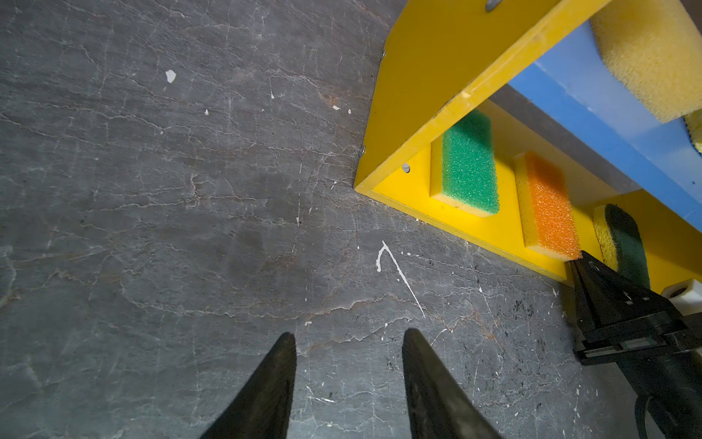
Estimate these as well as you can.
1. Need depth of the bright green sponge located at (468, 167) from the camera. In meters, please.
0.241m
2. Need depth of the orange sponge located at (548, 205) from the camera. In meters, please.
0.285m
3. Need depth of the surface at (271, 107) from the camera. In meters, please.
0.206m
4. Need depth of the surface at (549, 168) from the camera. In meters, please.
0.310m
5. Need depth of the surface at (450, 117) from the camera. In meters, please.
0.127m
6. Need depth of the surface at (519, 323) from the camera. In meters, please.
0.255m
